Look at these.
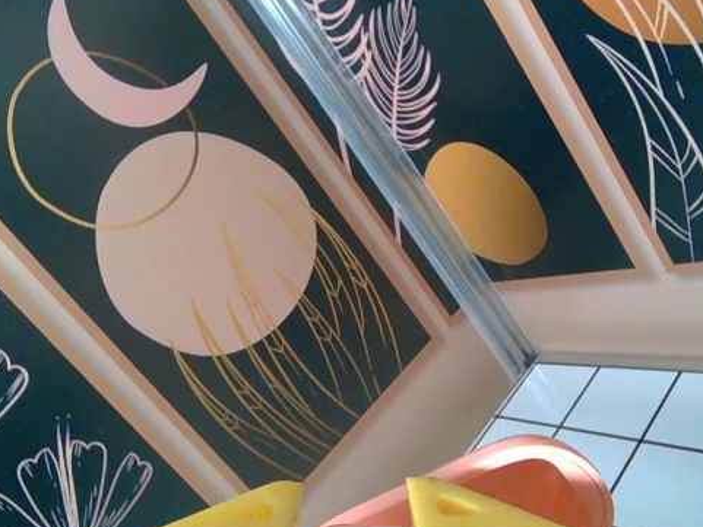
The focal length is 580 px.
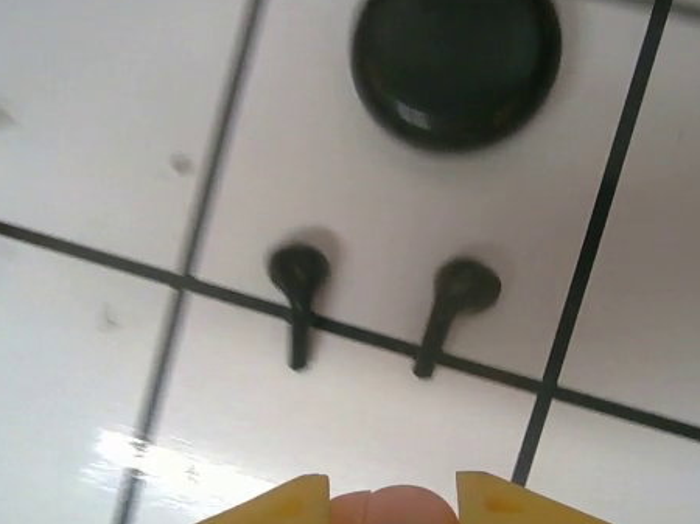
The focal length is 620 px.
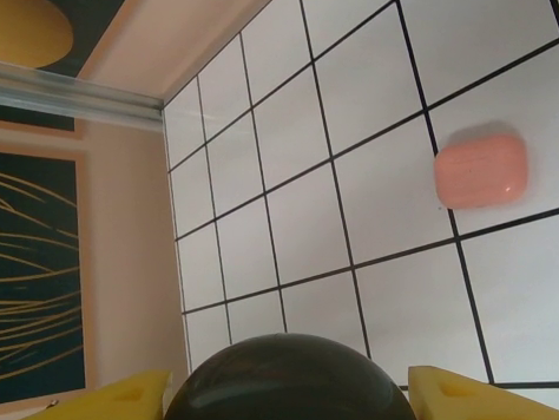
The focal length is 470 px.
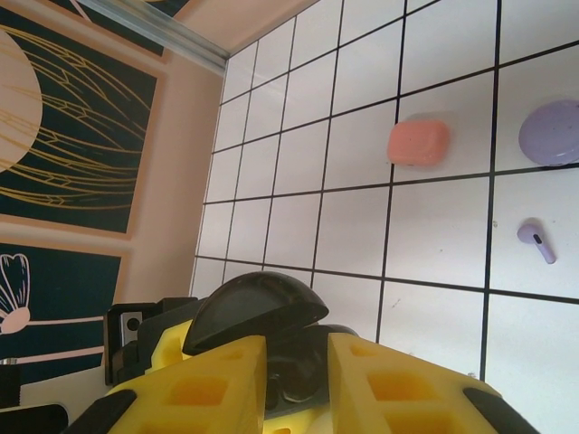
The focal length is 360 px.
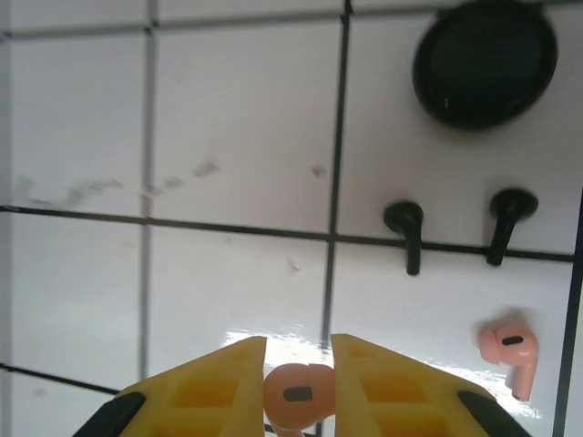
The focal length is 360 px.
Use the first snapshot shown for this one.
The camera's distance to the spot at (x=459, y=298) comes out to 32.0 in.
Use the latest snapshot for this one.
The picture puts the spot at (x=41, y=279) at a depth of 8.4 in.
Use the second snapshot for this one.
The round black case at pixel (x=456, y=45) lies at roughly 5.7 in from the camera.
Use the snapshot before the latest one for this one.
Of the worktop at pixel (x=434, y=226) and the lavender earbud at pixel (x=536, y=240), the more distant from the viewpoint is the worktop.
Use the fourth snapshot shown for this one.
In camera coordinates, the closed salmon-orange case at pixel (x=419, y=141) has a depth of 13.6 in.
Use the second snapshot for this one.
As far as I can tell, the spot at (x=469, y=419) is 6.2 in from the camera.
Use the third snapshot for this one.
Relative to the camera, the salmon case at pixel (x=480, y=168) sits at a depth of 11.7 in.
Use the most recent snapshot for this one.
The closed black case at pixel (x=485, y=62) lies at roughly 5.3 in from the camera.
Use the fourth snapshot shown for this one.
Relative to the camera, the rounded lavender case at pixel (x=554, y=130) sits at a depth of 10.3 in.
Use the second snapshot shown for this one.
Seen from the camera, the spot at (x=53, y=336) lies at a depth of 6.8 in.
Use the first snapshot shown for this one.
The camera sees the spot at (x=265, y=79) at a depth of 27.7 in.
